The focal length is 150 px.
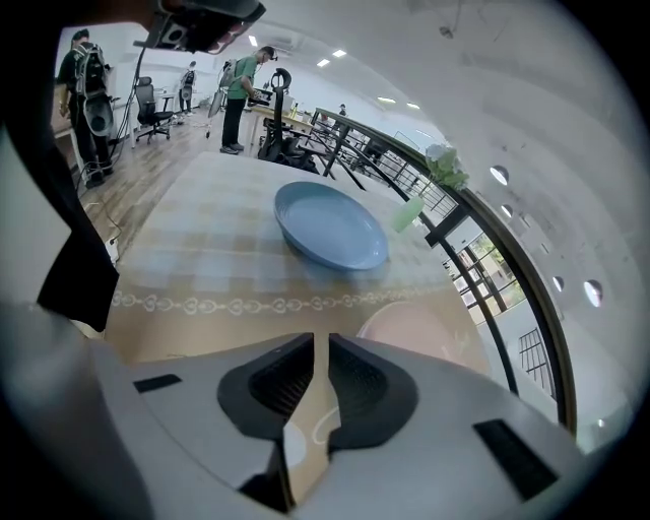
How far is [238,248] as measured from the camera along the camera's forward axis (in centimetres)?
20.3

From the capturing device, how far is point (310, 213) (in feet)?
1.060

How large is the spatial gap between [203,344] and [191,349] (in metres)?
0.014

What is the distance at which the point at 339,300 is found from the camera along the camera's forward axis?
224 mm

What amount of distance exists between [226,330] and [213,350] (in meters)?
0.025

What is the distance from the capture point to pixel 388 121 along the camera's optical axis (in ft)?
11.909

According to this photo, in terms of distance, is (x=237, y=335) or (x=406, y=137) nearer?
(x=237, y=335)

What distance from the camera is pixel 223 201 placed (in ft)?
0.796

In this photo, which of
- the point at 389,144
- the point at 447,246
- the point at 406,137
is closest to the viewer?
the point at 447,246

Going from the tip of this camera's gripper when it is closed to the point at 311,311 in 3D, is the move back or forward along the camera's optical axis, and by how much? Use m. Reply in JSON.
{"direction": "forward", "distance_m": 0.088}

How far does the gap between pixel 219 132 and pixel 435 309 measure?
4263 millimetres

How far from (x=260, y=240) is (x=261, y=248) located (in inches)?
0.64

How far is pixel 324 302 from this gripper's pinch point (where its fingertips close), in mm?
105

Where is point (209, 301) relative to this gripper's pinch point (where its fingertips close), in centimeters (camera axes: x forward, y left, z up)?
(4.1, 12.2, 0.5)

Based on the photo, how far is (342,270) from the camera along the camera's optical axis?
0.863 ft

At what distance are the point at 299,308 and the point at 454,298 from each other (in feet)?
1.645

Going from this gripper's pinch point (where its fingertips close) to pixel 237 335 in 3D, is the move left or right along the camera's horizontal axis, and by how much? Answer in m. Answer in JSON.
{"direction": "left", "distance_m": 0.085}

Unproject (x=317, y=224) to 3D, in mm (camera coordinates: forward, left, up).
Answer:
(311, 13, 69)

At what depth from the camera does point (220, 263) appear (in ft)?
0.587

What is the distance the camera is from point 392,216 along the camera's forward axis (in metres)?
0.541

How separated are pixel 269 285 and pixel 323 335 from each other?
94mm

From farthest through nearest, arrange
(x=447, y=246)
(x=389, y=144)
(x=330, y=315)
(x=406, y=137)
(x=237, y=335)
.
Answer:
(x=406, y=137) → (x=389, y=144) → (x=447, y=246) → (x=330, y=315) → (x=237, y=335)

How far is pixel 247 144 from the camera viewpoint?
7.803 ft

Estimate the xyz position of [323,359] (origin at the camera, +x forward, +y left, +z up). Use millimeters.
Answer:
(163, 0, -119)

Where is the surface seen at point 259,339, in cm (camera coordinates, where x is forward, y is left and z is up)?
(14.9, 7.0, -8.8)

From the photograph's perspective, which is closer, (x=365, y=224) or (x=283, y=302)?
(x=283, y=302)

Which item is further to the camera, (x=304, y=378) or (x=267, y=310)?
(x=267, y=310)
